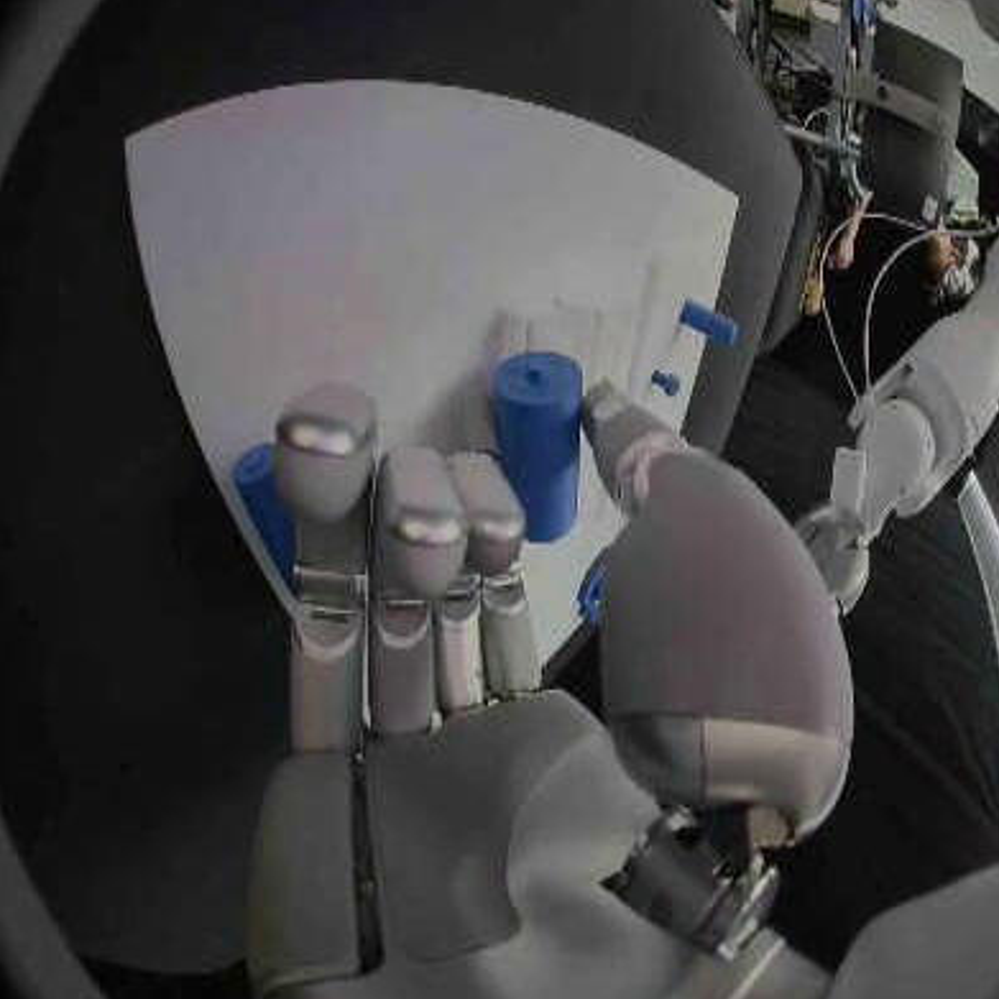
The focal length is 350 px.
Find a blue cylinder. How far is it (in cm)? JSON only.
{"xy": [254, 473], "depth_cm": 7.3}
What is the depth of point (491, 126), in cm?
9.3
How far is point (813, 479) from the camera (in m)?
1.365
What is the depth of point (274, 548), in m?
0.082
